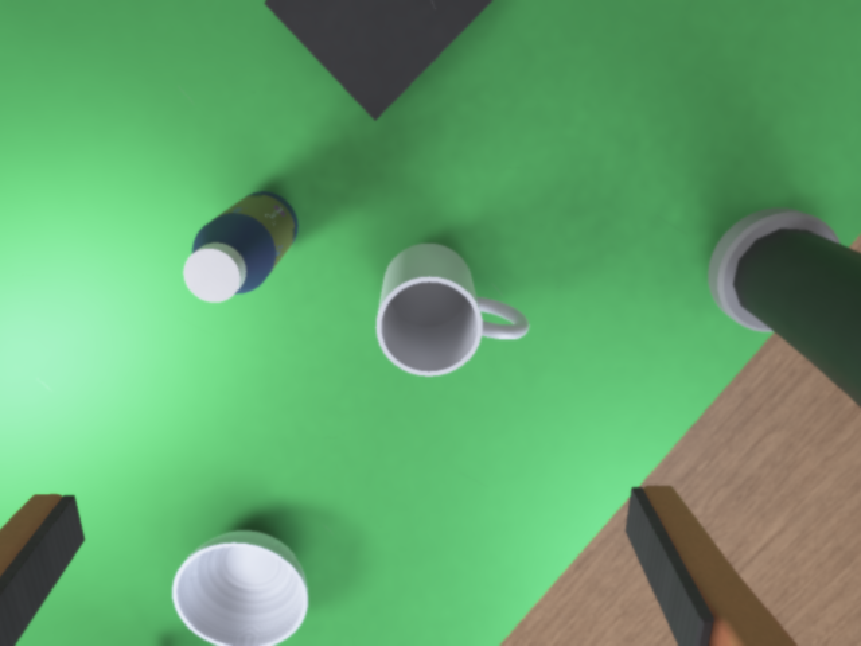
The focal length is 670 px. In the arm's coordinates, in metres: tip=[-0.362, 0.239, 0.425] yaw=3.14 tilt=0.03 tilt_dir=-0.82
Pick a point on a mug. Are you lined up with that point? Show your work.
Mug: pixel (436, 312)
Spot straight below the gripper: (403, 193)
Gap right in the image ≈ 0.024 m
Gap up in the image ≈ -0.089 m
Image right, in the arm's axes = (cos(yaw), sin(yaw)) = (cos(3.14), sin(3.14)) = (-1.000, 0.002)
Image up, in the arm's axes = (-sin(yaw), cos(yaw)) = (-0.002, -1.000)
Move = gap right · image right + gap up · image up = 0.024 · (-1.000, 0.002) + (-0.089) · (-0.002, -1.000) = (-0.024, 0.089) m
Goal = tip + move = (-0.362, 0.239) + (-0.024, 0.089) = (-0.386, 0.328) m
Length of the move = √((-0.024)² + 0.089²) = 0.092 m
Lined up (within 0.02 m)? 0.092 ≥ 0.02, so no
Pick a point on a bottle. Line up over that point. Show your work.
Bottle: pixel (241, 246)
Spot straight below the gripper: (403, 193)
Gap right in the image ≈ -0.089 m
Gap up in the image ≈ -0.011 m
Image right, in the arm's axes = (cos(yaw), sin(yaw)) = (cos(3.14), sin(3.14)) = (-1.000, 0.002)
Image up, in the arm's axes = (-sin(yaw), cos(yaw)) = (-0.002, -1.000)
Move = gap right · image right + gap up · image up = -0.089 · (-1.000, 0.002) + (-0.011) · (-0.002, -1.000) = (0.089, 0.011) m
Goal = tip + move = (-0.362, 0.239) + (0.089, 0.011) = (-0.273, 0.250) m
Length of the move = √(0.089² + 0.011²) = 0.090 m
Lined up to begin with (within 0.02 m)? 0.090 ≥ 0.02, so no
